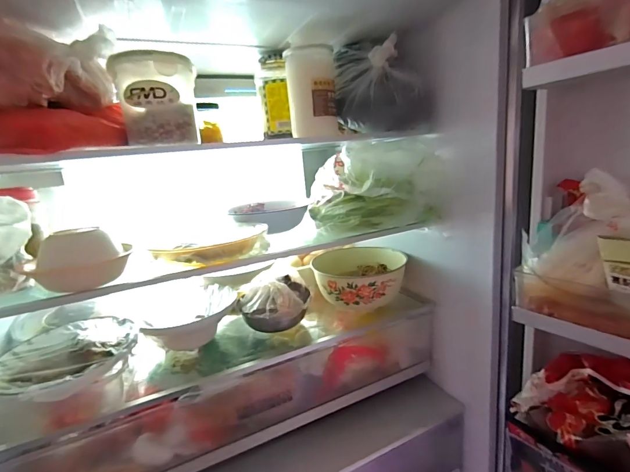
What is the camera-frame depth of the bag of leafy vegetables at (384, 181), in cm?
63.0
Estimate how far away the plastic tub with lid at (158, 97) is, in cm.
46.5
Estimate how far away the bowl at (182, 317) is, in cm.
63.5
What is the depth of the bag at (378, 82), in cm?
60.6
